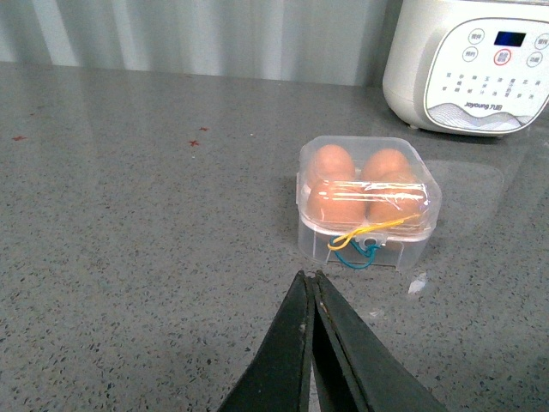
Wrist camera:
**Question:** The point at (37, 120) is how far from the camera?
a: 36.0 inches
b: 71.4 inches
c: 9.1 inches
d: 18.1 inches
**Answer:** d

**Question:** how far away is the point at (126, 298) from the camera in this shot
a: 8.6 inches
b: 3.8 inches
c: 13.1 inches
d: 5.7 inches
**Answer:** a

**Question:** Check: the point at (527, 79) nearer than 6.8 inches to camera?
a: No
b: Yes
**Answer:** a

**Question:** what is distance of the point at (289, 204) to the camera
a: 12.5 inches
b: 6.1 inches
**Answer:** a

**Question:** How far is the point at (193, 277) from where the picture was taken?
a: 9.3 inches
b: 17.3 inches
c: 5.0 inches
**Answer:** a

**Question:** Estimate the real-world distance between the point at (193, 277) and the point at (289, 204).
a: 6.9 inches
b: 2.2 inches
c: 4.7 inches
d: 3.2 inches
**Answer:** c

**Question:** Checking: how far is the point at (350, 152) from my camera right now?
a: 3.3 inches
b: 4.9 inches
c: 7.4 inches
d: 11.2 inches
**Answer:** d

**Question:** Under 10 inches from the camera, the point at (546, 75)?
a: Yes
b: No
**Answer:** b

